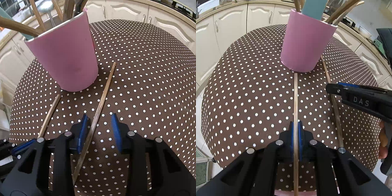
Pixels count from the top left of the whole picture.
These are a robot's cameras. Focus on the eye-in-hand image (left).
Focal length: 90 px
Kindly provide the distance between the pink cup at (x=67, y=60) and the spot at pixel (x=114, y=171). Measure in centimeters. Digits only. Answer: 16.4
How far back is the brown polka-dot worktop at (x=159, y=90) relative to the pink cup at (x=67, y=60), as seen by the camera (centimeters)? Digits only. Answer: 4.3
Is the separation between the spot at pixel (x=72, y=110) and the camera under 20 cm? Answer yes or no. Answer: yes
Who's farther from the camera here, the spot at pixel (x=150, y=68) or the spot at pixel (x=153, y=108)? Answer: spot at pixel (x=150, y=68)
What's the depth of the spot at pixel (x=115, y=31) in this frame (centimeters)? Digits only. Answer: 22.7
